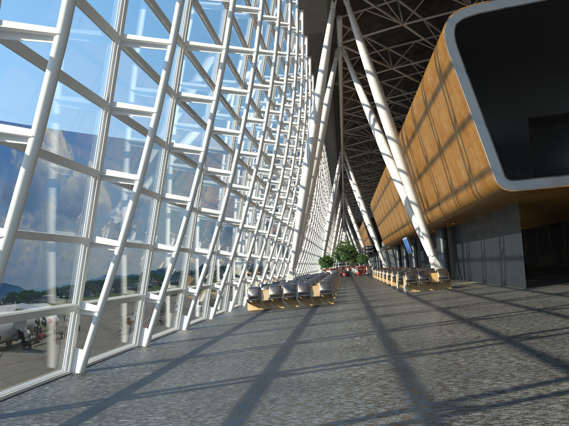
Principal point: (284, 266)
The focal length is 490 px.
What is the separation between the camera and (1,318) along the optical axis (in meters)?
6.27

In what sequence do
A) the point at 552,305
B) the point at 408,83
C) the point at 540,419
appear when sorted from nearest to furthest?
the point at 540,419 < the point at 552,305 < the point at 408,83

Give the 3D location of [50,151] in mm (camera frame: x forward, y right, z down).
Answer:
(6820, -3253, -1595)

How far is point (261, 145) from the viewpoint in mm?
15879

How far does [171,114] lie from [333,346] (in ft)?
20.3

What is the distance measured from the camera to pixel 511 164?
1943 cm

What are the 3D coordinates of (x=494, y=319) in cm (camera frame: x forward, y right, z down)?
(1006, 431, 110)

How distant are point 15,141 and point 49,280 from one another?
101 inches

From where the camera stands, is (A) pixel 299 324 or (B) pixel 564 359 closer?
(B) pixel 564 359

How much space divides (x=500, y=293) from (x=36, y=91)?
1477cm

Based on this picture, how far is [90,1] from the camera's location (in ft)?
23.5

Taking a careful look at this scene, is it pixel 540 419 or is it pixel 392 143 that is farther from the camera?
pixel 392 143

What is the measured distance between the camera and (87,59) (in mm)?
7323

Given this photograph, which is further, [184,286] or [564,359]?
[184,286]

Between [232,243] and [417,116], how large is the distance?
30.1ft

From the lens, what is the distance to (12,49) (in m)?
5.78

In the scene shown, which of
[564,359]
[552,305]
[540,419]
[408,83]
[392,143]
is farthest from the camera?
[408,83]

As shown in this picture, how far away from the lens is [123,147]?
8845 mm

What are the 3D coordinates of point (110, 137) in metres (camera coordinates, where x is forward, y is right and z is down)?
(8.35, -2.97, -2.19)

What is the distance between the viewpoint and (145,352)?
9787mm

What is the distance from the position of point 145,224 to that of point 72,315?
2.90 meters

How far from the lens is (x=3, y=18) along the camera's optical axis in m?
5.58

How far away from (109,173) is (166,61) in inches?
80.3
